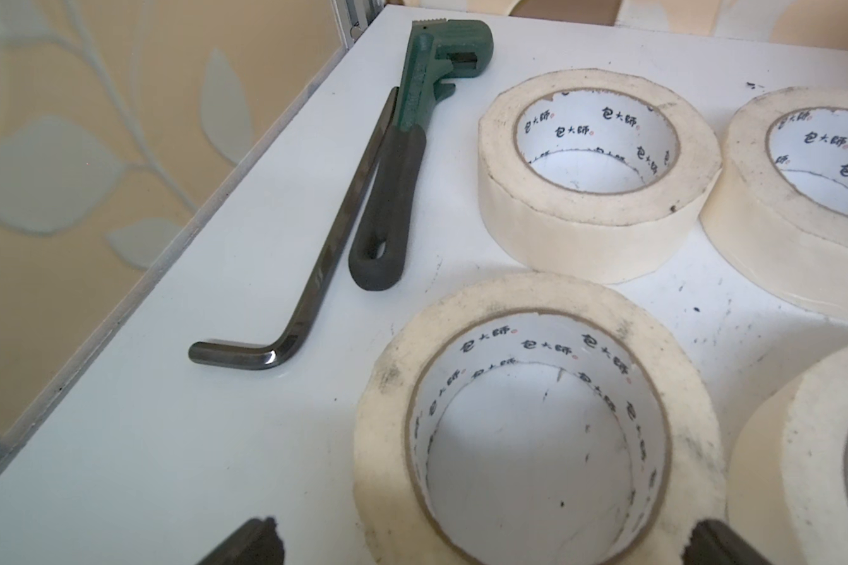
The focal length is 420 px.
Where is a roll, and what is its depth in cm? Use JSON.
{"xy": [619, 143], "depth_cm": 24.6}
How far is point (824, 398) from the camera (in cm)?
13.4
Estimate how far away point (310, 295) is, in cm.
20.0
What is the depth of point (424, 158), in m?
0.259
